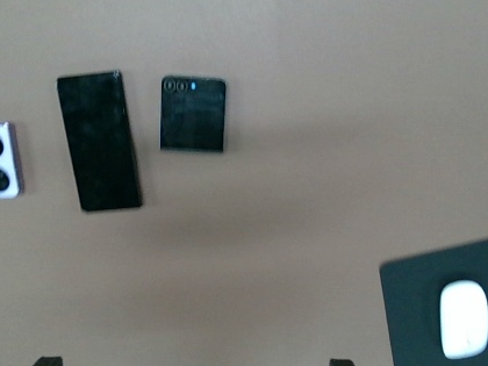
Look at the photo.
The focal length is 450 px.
The picture puts the black phone at (91, 98) at a depth of 49 centimeters.
The physical width of the black phone at (91, 98) comes out to 7 centimeters.
The real-world length of the black phone at (91, 98) comes to approximately 15 centimeters.
The white mouse sits 57 centimeters from the camera.
